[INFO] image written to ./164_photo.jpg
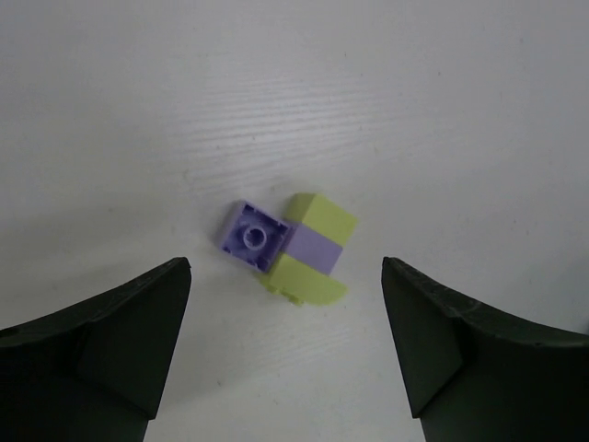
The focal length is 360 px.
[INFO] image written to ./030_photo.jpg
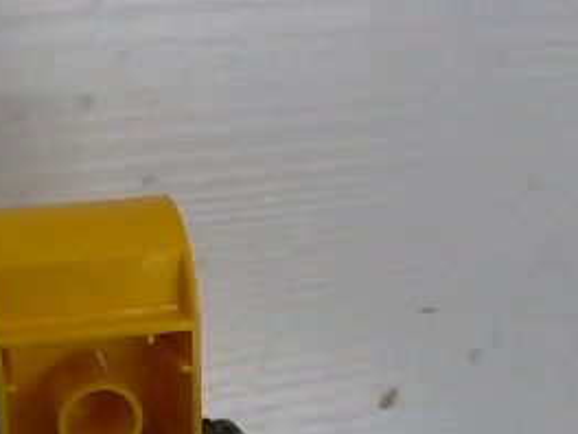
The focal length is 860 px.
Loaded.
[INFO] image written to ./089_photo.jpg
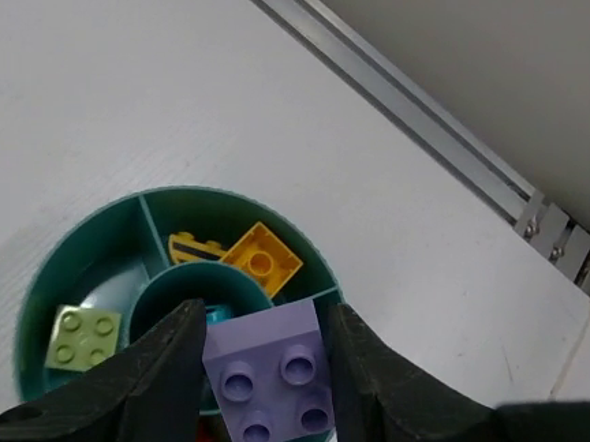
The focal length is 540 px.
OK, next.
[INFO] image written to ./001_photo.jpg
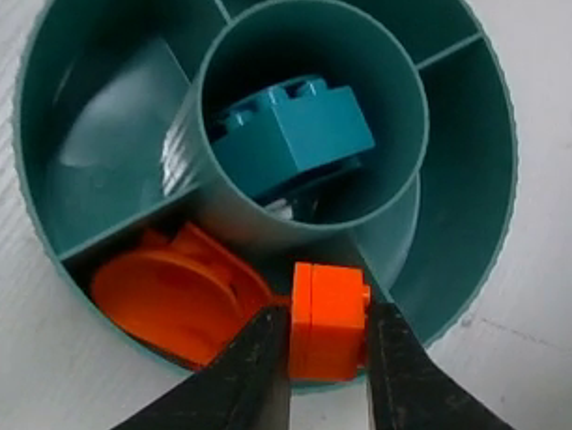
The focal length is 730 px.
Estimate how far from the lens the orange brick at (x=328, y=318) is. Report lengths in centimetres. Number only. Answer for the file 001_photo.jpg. 12.9
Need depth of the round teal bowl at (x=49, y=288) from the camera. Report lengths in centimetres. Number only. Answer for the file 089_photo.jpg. 24.4
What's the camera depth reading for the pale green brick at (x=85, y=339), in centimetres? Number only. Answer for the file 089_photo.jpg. 26.0
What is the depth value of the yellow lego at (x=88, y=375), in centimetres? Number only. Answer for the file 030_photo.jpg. 12.7
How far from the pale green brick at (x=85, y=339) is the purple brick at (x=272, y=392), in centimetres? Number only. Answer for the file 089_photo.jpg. 15.2
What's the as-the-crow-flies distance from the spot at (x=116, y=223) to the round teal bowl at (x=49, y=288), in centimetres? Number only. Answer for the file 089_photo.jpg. 4.3
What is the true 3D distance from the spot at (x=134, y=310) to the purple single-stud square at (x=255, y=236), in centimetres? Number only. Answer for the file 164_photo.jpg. 11.0
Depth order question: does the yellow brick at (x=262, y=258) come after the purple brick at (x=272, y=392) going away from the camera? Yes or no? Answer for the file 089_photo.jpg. Yes
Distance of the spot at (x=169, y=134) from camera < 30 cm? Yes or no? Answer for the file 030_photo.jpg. Yes
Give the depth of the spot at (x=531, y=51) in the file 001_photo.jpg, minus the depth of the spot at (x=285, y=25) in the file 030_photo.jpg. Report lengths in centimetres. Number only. 16.3
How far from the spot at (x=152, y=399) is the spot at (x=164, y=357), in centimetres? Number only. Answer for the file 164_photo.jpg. 1.4
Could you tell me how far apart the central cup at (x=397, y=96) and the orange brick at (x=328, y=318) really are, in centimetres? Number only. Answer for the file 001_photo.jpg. 9.5
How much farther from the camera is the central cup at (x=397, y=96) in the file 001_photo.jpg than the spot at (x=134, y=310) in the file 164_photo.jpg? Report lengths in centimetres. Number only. 10.3
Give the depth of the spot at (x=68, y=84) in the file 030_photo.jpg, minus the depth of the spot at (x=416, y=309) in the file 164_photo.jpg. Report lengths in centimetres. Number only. 6.1
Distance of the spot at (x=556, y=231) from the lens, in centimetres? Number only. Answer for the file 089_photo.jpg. 46.4
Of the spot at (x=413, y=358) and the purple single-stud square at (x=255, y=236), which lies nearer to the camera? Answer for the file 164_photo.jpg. spot at (x=413, y=358)
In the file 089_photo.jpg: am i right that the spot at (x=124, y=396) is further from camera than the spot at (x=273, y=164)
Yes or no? No
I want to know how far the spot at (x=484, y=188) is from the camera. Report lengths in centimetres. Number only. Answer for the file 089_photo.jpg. 45.6
